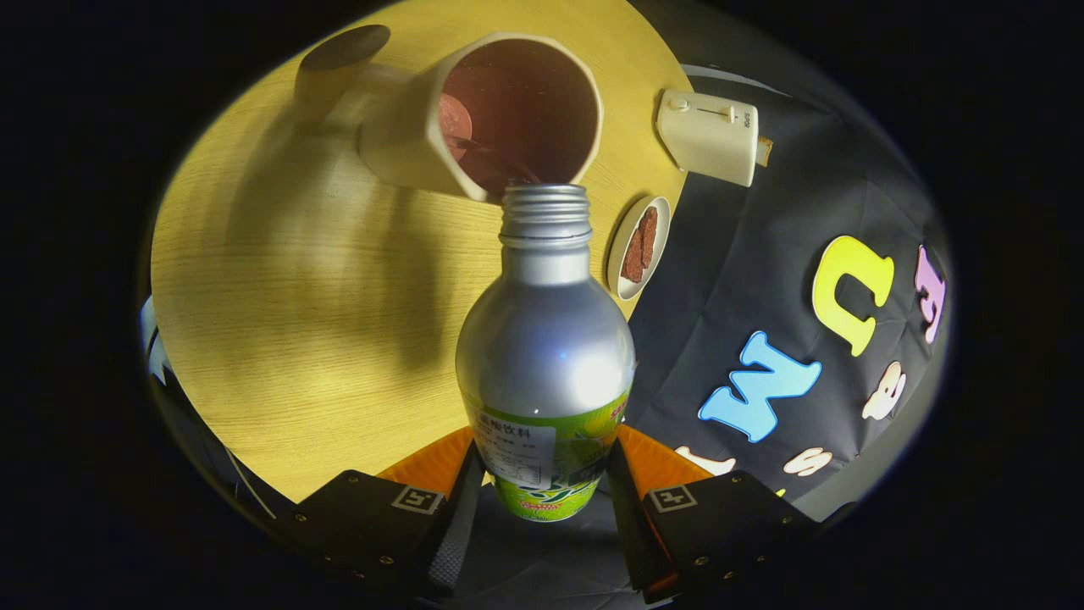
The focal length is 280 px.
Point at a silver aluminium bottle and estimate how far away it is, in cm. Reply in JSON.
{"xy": [546, 339], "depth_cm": 7.6}
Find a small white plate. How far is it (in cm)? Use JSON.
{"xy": [639, 246], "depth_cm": 44.8}
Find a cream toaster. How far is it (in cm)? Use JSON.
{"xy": [710, 135], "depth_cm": 26.0}
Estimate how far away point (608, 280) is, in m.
0.435
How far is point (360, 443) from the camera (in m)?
0.232
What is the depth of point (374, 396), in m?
0.229
